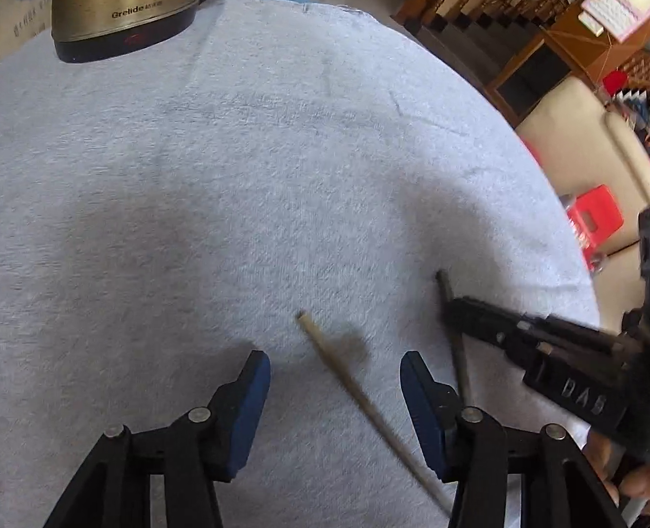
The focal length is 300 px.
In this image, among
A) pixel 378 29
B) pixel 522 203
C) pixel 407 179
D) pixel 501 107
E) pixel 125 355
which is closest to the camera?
pixel 125 355

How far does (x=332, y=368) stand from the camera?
14.1cm

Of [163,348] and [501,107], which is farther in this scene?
[501,107]

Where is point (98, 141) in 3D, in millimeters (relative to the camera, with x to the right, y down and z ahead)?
(-145, -81, 139)

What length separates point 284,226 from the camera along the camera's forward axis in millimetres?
161

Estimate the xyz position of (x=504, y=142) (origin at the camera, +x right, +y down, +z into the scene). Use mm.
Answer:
(239, -167, 325)

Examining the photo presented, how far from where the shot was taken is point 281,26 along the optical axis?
9.97 inches

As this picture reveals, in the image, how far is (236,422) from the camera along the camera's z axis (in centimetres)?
7.7

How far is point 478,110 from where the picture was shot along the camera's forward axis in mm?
335

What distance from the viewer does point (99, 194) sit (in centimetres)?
12.9

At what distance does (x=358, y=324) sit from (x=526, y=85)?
2237 mm

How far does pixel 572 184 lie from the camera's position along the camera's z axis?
1152mm

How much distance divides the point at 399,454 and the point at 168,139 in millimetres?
228

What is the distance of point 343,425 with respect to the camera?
131 mm

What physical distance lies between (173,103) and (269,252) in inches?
5.23

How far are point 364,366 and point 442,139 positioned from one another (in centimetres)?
22.6

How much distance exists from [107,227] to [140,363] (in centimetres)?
7.2

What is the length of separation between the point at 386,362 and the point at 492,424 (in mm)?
91

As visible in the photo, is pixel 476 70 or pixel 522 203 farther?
pixel 476 70

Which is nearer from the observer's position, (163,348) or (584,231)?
(163,348)

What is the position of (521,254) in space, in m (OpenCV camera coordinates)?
(0.186, -0.012, 0.239)

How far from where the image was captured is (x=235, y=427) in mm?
75

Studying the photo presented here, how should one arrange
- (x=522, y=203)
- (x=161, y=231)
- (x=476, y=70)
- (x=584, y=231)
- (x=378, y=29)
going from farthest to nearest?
1. (x=476, y=70)
2. (x=584, y=231)
3. (x=378, y=29)
4. (x=522, y=203)
5. (x=161, y=231)
